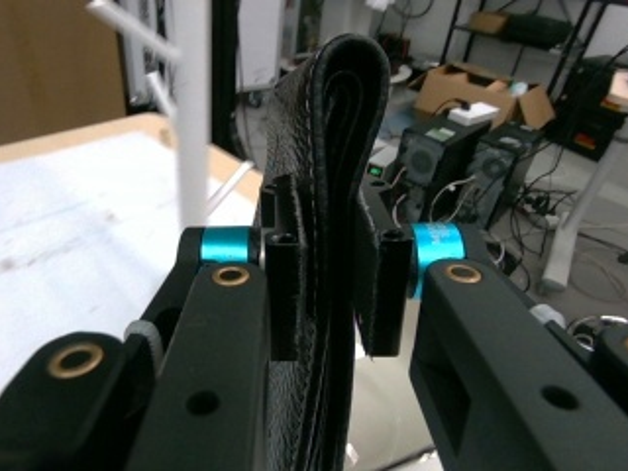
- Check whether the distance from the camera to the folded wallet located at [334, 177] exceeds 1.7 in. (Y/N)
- Y
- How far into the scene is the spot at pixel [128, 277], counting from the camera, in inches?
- approximately 13.7 in
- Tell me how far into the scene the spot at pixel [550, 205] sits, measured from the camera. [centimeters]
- approximately 180.8 cm
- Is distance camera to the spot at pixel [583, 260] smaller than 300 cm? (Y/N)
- Y
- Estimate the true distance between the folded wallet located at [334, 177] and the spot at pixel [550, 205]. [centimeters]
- approximately 195.9 cm
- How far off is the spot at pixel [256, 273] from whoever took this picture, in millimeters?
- approximately 75 mm
